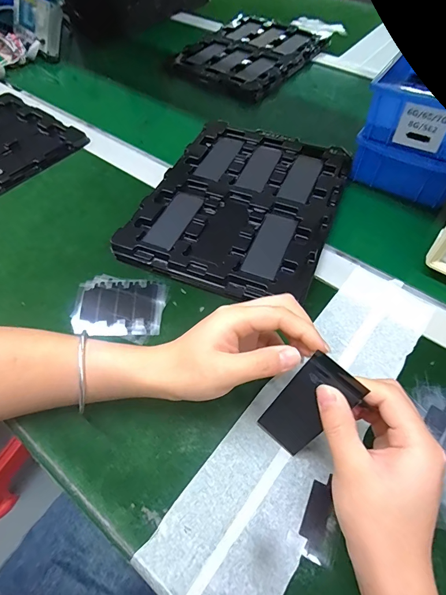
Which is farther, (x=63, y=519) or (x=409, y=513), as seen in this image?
(x=63, y=519)

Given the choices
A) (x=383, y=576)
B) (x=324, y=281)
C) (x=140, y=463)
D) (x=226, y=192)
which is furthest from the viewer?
(x=226, y=192)

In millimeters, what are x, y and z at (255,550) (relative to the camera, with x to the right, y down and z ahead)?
(23, 179, 246)

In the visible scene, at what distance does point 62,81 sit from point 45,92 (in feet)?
0.138

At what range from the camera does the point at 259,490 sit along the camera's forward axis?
0.267m

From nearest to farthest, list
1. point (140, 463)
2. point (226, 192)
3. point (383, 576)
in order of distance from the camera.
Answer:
point (383, 576) → point (140, 463) → point (226, 192)

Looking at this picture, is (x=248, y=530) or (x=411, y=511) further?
(x=248, y=530)

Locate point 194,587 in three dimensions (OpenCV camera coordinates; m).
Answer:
(-0.019, 0.195, 0.234)

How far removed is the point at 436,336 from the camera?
1.100 ft

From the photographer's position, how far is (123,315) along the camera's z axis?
35.8cm

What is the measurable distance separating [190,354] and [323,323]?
0.547 feet

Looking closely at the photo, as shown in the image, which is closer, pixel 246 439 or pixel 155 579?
pixel 155 579

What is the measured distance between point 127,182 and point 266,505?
0.415 meters

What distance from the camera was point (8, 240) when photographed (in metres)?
0.422

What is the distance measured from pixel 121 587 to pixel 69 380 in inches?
12.38

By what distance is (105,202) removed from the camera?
45.8cm

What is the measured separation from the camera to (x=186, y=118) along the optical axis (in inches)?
27.48

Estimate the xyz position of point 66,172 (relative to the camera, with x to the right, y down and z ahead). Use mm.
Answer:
(-223, -178, 494)

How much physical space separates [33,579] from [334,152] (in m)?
0.638

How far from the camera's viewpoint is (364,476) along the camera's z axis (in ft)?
0.638

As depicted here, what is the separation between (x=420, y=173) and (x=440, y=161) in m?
0.025

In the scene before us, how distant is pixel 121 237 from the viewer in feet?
1.280

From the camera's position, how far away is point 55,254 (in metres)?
0.409
